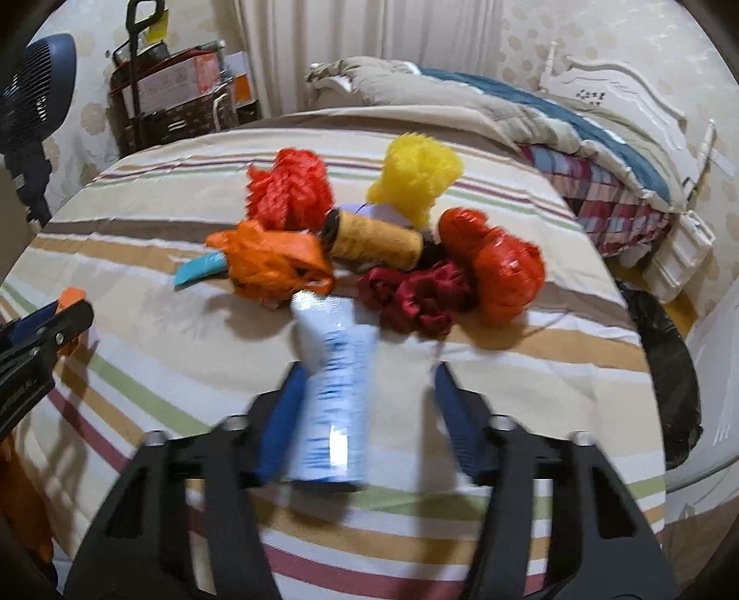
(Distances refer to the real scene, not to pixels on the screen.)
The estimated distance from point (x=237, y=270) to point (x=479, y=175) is twenty-six centimetres.
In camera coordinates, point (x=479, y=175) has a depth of twenty-seven centimetres.
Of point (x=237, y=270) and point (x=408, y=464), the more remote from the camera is point (x=237, y=270).
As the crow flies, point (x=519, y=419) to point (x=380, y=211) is fifteen centimetres.
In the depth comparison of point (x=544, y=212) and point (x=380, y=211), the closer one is point (x=380, y=211).
